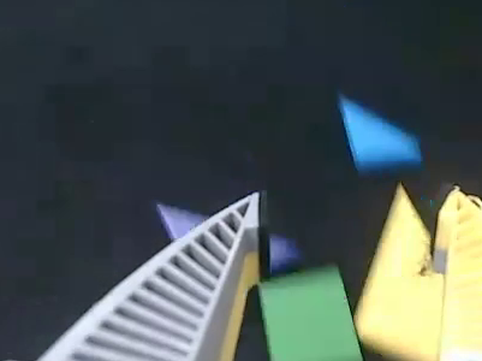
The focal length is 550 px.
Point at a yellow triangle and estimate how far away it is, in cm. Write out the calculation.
Position in the image: (402, 280)
Edge pixels: (394, 360), (408, 198)
Size in pixels = √((408 − 394)² + (360 − 198)²) = 163 px
Real size ≈ 7.8 cm
Depth = focal length × real size ÷ size in pixels = 550 × 7.8 ÷ 163 = 26.3 cm
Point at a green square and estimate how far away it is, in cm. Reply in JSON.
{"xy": [308, 325], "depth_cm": 22.5}
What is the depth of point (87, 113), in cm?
30.8
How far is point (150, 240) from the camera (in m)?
0.260
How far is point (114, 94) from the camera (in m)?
0.318
